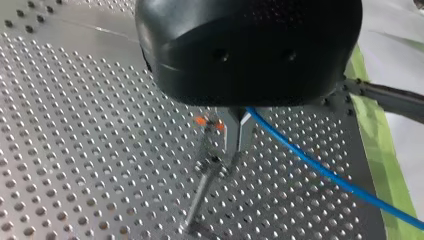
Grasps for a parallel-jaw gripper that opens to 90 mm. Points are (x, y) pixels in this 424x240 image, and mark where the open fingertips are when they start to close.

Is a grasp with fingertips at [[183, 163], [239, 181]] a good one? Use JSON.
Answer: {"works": true}

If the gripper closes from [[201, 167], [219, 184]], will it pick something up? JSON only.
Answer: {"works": false, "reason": "too_narrow"}

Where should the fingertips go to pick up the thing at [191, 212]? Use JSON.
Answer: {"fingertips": [[190, 156], [230, 195]]}

